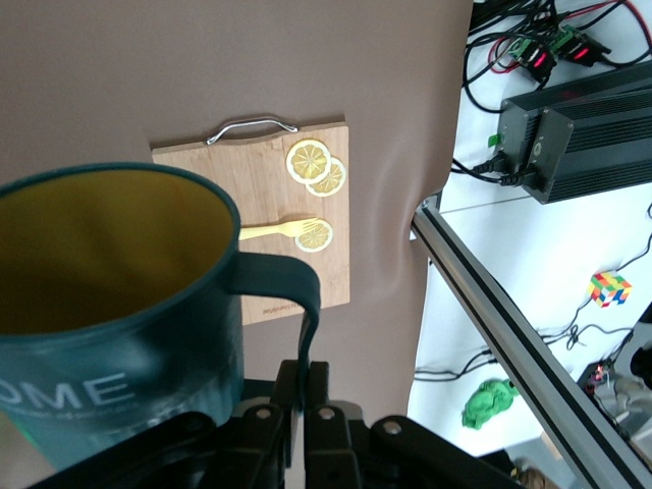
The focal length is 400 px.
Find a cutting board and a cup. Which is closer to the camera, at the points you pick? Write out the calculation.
Cutting board: pixel (248, 167), depth ≈ 49.4 cm
Cup: pixel (125, 274), depth ≈ 16.3 cm
Compare the depths: 16.3 < 49.4
Closer to the camera: cup
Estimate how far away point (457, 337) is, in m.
0.92
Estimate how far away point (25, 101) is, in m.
0.40
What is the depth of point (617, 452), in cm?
33.4
